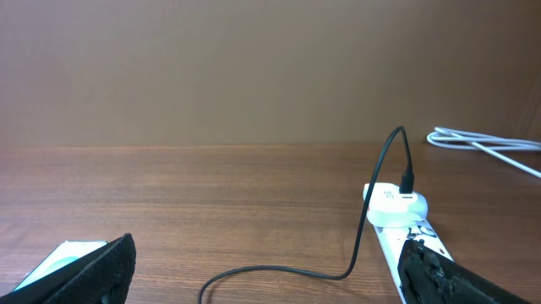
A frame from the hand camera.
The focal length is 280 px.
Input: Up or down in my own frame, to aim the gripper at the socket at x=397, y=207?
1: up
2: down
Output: 2
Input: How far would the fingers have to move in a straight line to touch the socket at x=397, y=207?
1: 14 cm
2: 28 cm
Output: 2
